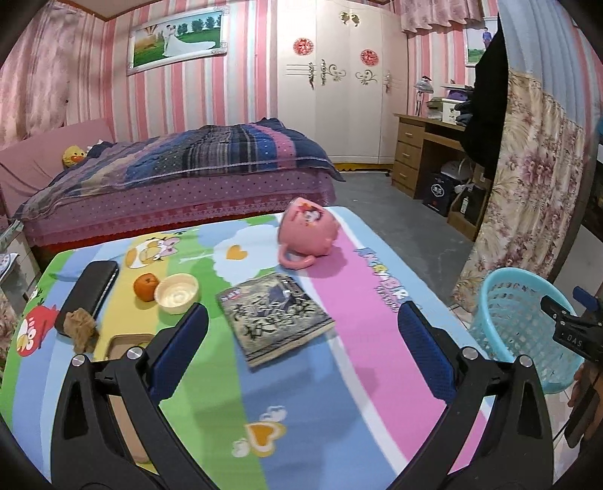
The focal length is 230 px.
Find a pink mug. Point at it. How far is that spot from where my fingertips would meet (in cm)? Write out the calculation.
Where the fingertips would meet: at (301, 300), depth ≈ 13.1 cm
Pink mug: at (307, 232), depth ≈ 31.5 cm
Forward = object depth - fingertip depth = 31.5 - 13.1 = 18.4 cm
Right of the fingertips ≈ 0.9 cm
Down from the fingertips ≈ -4.5 cm
Distance = √(forward² + right² + down²) = √(18.4² + 0.9² + (-4.5)²) = 19.0 cm
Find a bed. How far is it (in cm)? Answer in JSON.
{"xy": [181, 181], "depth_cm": 92.5}
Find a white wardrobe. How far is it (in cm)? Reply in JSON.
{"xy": [339, 75], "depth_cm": 200.1}
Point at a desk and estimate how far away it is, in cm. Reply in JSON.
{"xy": [362, 377], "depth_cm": 18.9}
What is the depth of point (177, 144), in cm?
125.1
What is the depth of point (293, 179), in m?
1.042
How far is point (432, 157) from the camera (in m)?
1.705
